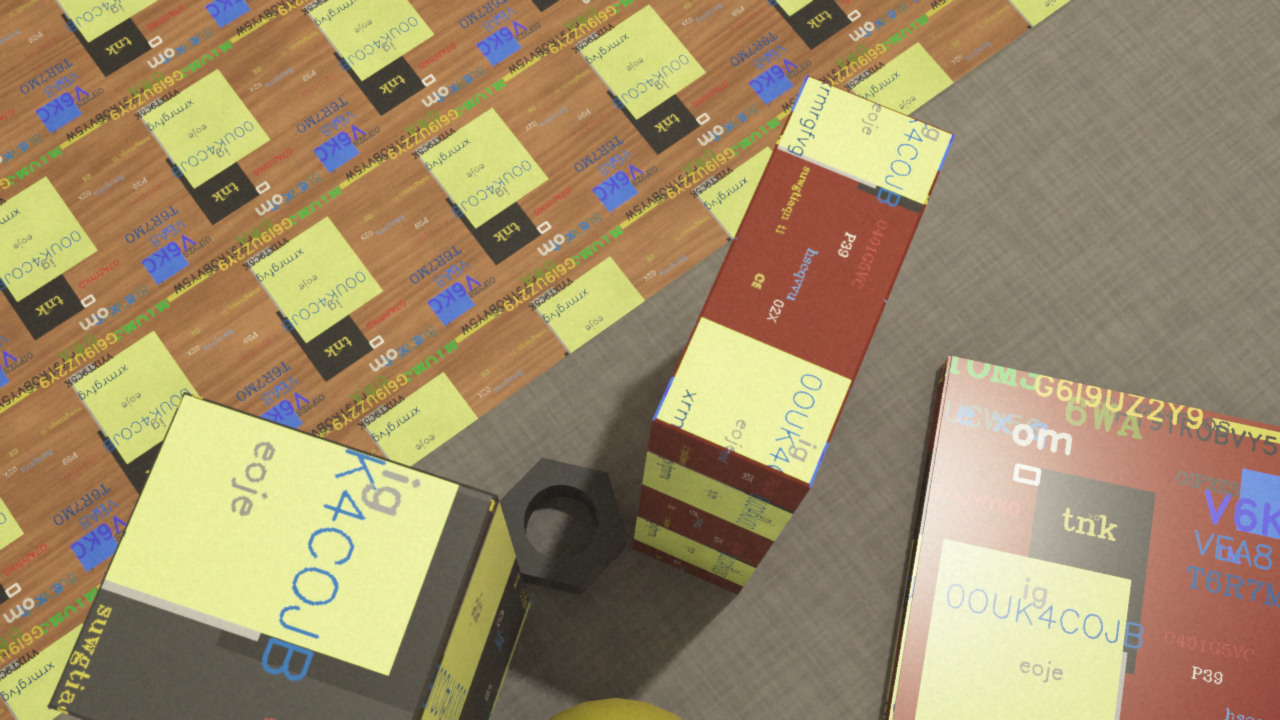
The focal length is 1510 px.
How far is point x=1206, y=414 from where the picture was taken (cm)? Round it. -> 52 centimetres.
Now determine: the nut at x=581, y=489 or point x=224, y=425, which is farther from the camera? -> The nut at x=581, y=489.
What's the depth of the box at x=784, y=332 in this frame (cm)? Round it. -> 35 centimetres.
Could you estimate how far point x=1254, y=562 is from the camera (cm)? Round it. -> 50 centimetres.
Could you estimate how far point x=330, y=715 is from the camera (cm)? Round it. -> 31 centimetres.
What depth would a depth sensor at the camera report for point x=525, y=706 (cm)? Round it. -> 49 centimetres.
